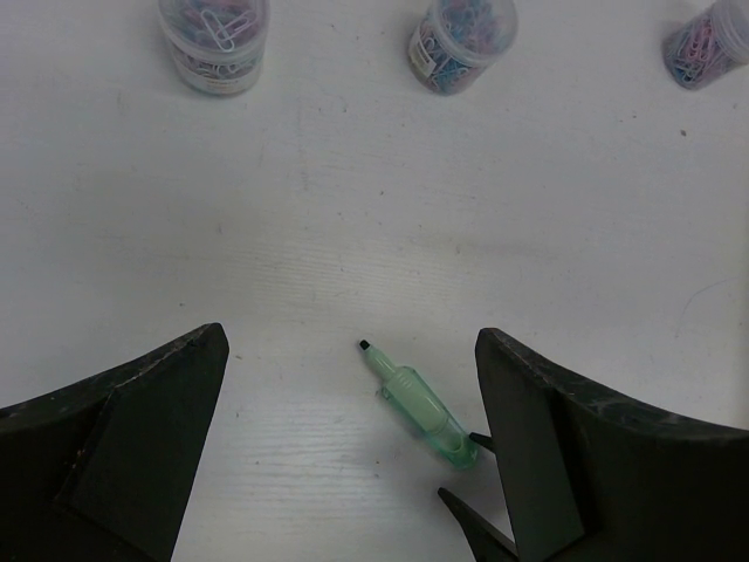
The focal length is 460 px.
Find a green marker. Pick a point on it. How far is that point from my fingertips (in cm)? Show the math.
Where the fingertips would meet: pixel (349, 337), depth ~ 14.9 cm
Green marker: pixel (410, 395), depth ~ 30.6 cm
Forward = object depth - fingertip depth = 30.6 - 14.9 = 15.7 cm
Right of the fingertips ~ 3.5 cm
Down from the fingertips ~ 5.6 cm
Straight-line distance = sqrt(forward**2 + right**2 + down**2) = sqrt(15.7**2 + 3.5**2 + 5.6**2) = 17.0 cm
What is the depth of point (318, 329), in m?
0.303
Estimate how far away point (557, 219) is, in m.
0.362
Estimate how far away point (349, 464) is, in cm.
30.3
